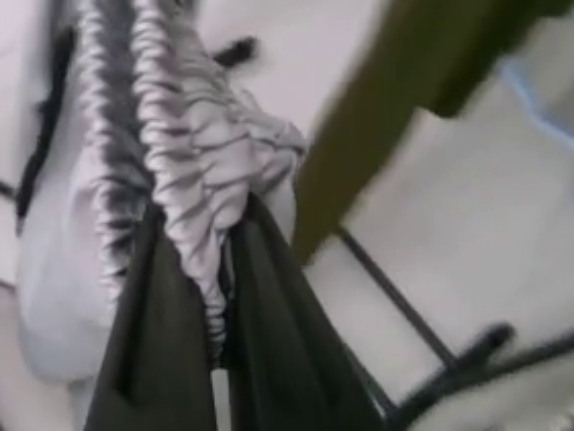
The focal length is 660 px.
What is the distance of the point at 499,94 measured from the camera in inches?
58.67

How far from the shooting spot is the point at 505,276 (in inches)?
50.88

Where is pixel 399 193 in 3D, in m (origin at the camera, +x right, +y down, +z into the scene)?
(0.201, -0.041, 1.314)

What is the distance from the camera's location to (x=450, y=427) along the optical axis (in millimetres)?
1141

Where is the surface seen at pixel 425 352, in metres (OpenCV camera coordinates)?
(0.224, 0.231, 1.182)

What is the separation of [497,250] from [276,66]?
21.49 inches

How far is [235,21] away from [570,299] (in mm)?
828

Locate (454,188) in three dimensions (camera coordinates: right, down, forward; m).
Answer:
(0.307, -0.050, 1.352)

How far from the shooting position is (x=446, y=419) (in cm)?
114.5

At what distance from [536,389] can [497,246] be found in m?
0.259

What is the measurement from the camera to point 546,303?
50.86 inches

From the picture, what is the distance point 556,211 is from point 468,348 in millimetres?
362

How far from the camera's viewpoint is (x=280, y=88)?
135.3 cm

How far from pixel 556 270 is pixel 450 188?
0.771 feet

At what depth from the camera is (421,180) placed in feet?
4.397

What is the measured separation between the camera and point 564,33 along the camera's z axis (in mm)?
1383

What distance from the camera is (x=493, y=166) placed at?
1.403 meters
